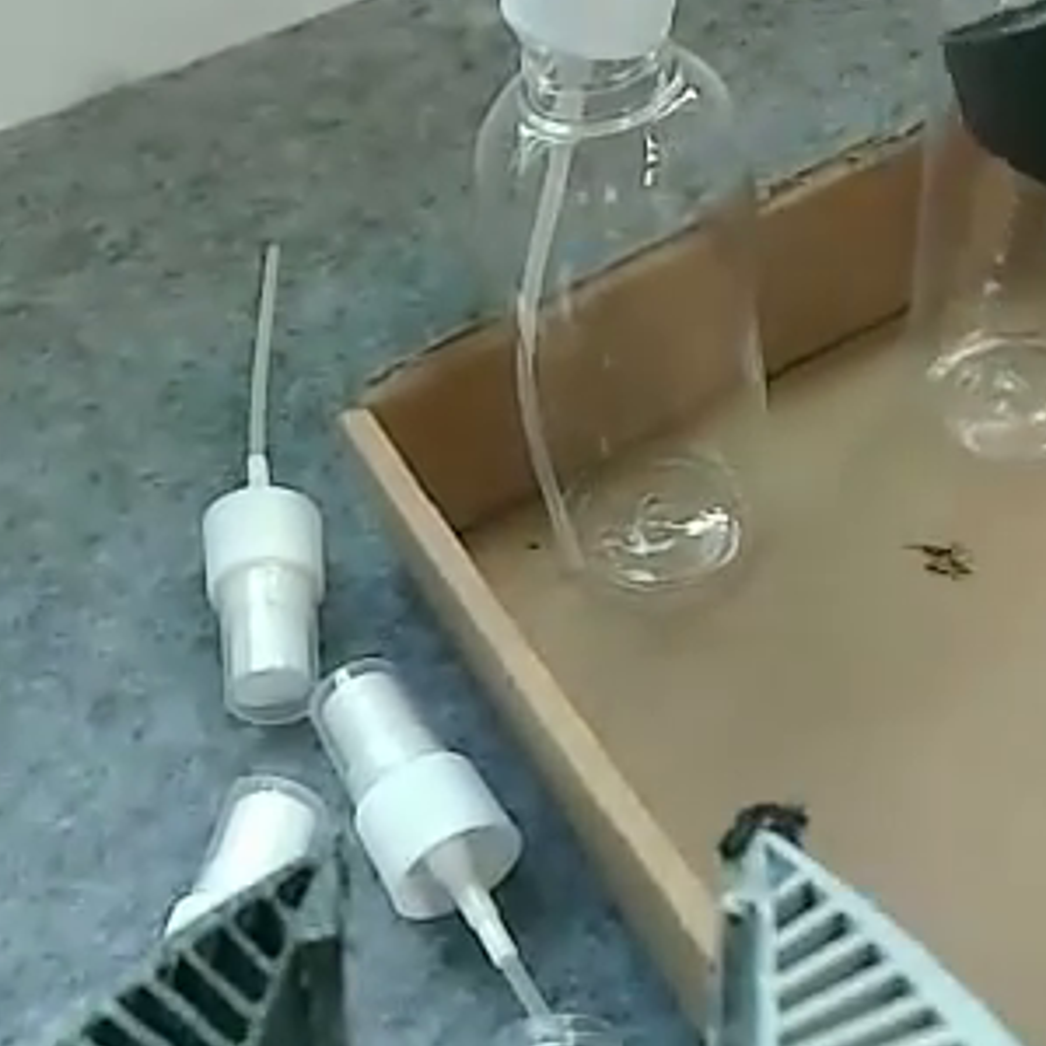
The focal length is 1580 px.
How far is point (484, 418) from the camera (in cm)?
28.7
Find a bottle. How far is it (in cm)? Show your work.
Location: (613, 155)
Opposite edges: (478, 212), (754, 200)
Span in pixels = √((754 − 478)² + (212 − 200)²) = 276 px
Physical span ≈ 4.1 cm
Distance = focal length × physical span / span in pixels = 1580 × 4.1 / 276 = 23.5 cm
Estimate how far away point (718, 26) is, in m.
0.386
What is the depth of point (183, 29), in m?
0.423
